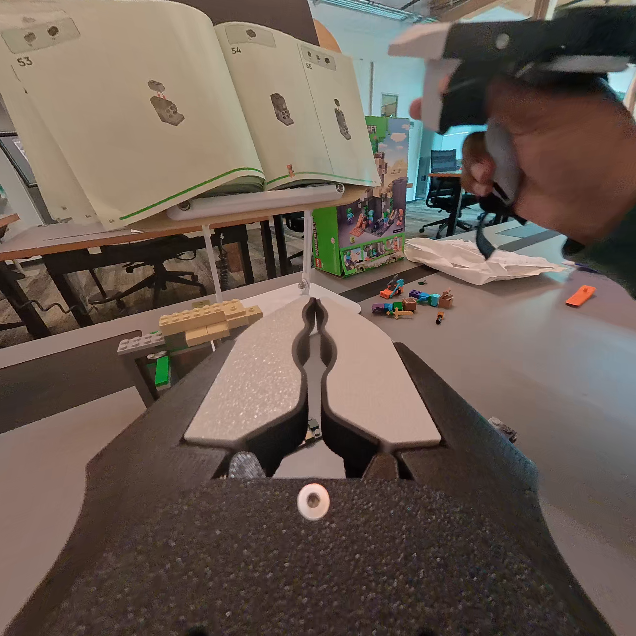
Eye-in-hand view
Could you check if pixel (367, 265) is closer to the camera than 800 mm?
yes
What depth does the camera see pixel (510, 173) at? [millimetres]
around 201 mm
depth from camera for pixel (504, 161)
[millimetres]
around 198 mm
distance camera pixel (252, 452)
[millimetres]
around 64 mm
What's the distance from my viewpoint to pixel (376, 420)? [millimetres]
around 68 mm
Is pixel (570, 156) in excess of 300 mm from the lens?
no
Estimate how far from the lens pixel (369, 428) is. [millimetres]
around 66 mm
